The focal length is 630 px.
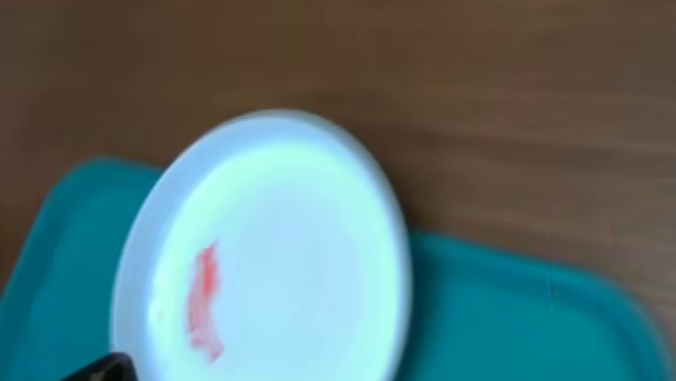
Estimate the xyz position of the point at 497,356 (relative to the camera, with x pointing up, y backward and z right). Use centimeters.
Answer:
(-7.5, -27.7, 7.2)

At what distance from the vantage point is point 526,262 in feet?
0.89

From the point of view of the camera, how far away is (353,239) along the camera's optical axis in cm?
31.7

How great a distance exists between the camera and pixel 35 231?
46.0 cm

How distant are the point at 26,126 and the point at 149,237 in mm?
231

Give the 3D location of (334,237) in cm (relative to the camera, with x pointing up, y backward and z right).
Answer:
(-2.4, -32.5, -0.1)

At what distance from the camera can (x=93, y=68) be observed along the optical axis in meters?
0.52

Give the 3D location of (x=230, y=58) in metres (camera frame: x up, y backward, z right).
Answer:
(0.091, -0.440, -0.073)

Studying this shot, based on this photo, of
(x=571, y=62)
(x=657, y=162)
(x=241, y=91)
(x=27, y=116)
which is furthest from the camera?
(x=27, y=116)

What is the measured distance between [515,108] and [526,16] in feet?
0.18

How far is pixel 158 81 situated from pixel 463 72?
24.1 cm

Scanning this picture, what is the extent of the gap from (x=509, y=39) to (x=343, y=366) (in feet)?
0.62

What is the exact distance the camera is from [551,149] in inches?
11.61

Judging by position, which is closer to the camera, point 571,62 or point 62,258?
point 571,62

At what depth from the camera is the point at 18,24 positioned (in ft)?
2.00

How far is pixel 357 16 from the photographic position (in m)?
0.39

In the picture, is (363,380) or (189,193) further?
(189,193)

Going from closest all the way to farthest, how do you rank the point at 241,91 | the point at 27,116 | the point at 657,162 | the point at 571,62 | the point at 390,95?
the point at 657,162 < the point at 571,62 < the point at 390,95 < the point at 241,91 < the point at 27,116

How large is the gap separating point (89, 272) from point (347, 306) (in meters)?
0.21

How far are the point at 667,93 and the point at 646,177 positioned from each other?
0.141 ft

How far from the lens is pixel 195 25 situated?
1.547ft

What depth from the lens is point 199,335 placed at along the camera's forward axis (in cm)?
35.8

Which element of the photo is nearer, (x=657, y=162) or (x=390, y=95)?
(x=657, y=162)
